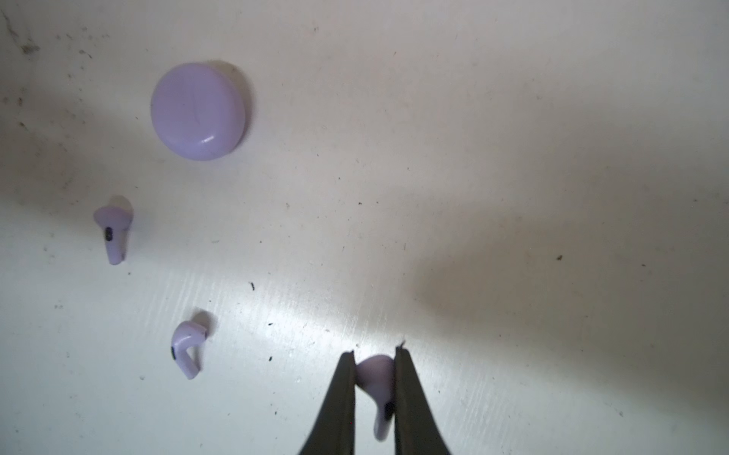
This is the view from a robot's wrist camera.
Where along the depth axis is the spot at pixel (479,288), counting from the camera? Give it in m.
0.144 meters

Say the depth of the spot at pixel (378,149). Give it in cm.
14.8 centimeters

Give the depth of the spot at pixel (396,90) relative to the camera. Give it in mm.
148 millimeters

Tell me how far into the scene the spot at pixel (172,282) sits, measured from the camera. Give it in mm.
155 millimeters

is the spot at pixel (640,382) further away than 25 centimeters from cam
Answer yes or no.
no

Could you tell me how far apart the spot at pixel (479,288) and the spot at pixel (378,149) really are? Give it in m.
0.093 meters

